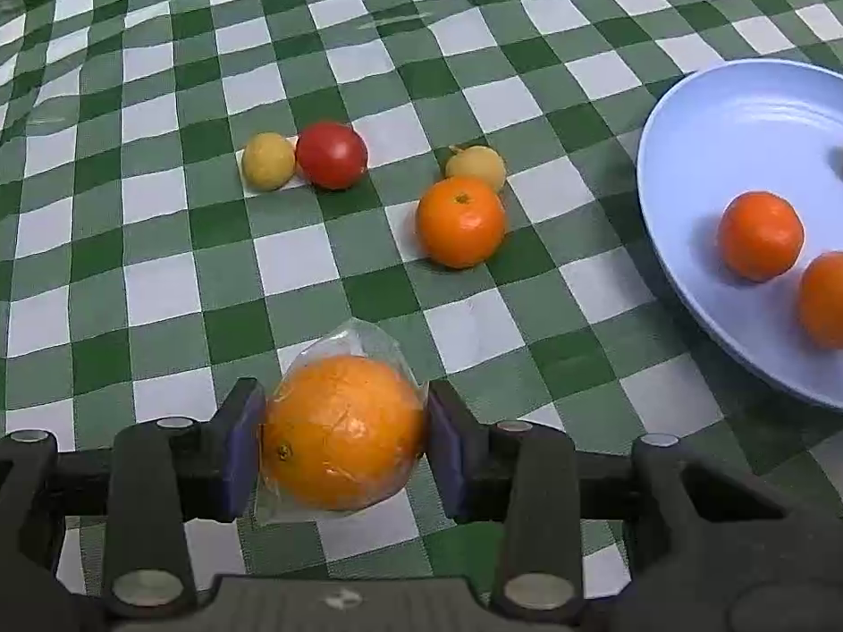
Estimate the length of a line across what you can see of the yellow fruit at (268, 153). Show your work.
True span: about 2.8 cm
Endpoints: (268, 132), (268, 189)
Apparent span = 189 - 132 = 57 px
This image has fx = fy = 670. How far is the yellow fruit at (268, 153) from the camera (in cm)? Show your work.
Distance = focal length * true span / apparent span = 670 * 2.8 / 57 = 32.9 cm
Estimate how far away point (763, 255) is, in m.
0.231
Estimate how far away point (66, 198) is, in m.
0.331
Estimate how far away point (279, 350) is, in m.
0.266
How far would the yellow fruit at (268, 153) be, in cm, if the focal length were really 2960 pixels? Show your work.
Distance = focal length * true span / apparent span = 2960 * 2.8 / 57 = 145.4 cm
